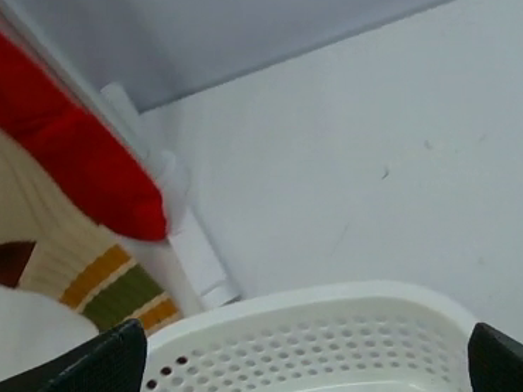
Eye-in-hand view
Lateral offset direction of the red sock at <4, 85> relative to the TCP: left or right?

Left

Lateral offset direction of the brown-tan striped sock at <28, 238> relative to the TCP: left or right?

Left

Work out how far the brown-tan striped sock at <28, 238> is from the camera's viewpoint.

39.1 cm

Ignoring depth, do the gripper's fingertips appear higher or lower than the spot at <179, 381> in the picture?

Higher

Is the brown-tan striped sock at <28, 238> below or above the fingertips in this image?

Above

